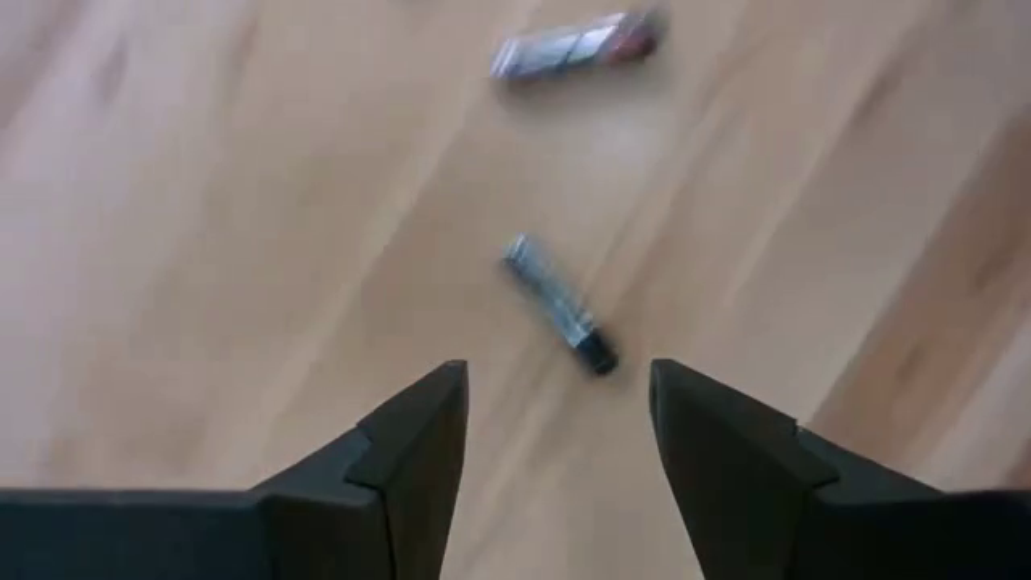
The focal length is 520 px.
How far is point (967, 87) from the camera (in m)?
0.158
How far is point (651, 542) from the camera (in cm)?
16.0
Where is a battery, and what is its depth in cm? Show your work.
Location: (614, 41)
Edge pixels: (493, 61), (662, 30)
Size in pixels = √((662 - 493)² + (61 - 30)²) = 172 px
True size ≈ 4.8 cm
Depth = focal length × true size / size in pixels = 520 × 4.8 / 172 = 14.5 cm
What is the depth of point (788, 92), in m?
0.151
